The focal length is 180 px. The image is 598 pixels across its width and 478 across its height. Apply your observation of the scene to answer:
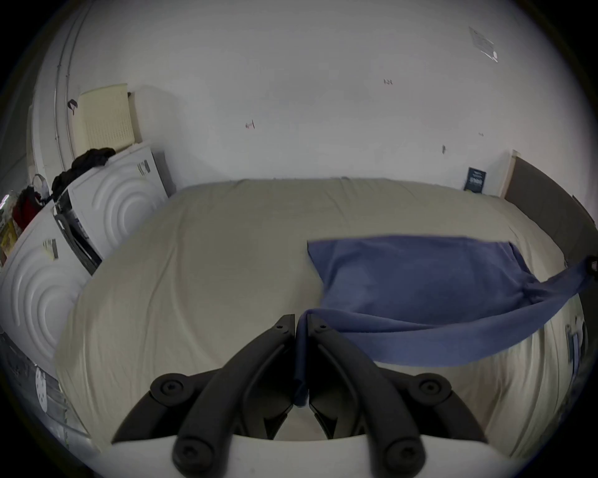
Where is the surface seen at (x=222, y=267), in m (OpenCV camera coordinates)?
(-0.167, 0.060, 0.358)

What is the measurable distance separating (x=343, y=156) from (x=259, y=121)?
442 millimetres

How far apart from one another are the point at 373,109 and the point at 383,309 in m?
0.81

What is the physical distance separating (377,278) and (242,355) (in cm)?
28.9

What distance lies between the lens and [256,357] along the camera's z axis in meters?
0.06

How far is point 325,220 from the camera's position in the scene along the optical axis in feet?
1.56

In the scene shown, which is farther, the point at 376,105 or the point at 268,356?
the point at 376,105

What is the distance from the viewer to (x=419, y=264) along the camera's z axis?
0.31 meters

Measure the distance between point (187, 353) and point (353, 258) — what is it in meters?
0.35

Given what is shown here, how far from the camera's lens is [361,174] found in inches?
32.23

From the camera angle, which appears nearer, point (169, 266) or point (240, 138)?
point (169, 266)

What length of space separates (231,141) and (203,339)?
89.5 cm

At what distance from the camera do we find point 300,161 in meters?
0.82

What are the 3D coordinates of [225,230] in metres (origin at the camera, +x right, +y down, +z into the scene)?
(-0.205, -0.026, 0.466)

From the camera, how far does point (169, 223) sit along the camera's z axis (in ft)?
1.76

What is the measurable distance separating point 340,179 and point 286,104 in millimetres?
430

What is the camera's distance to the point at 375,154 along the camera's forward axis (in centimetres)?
74.4

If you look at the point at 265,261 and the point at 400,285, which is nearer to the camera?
the point at 400,285

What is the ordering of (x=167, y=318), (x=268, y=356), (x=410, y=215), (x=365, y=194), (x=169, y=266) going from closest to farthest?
(x=268, y=356) → (x=167, y=318) → (x=169, y=266) → (x=410, y=215) → (x=365, y=194)

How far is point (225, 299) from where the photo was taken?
29.4 cm

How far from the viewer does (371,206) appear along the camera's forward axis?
0.53 meters

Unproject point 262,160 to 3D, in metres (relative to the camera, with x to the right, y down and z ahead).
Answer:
(-0.190, -0.408, 0.840)

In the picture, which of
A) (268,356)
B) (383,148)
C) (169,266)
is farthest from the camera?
(383,148)
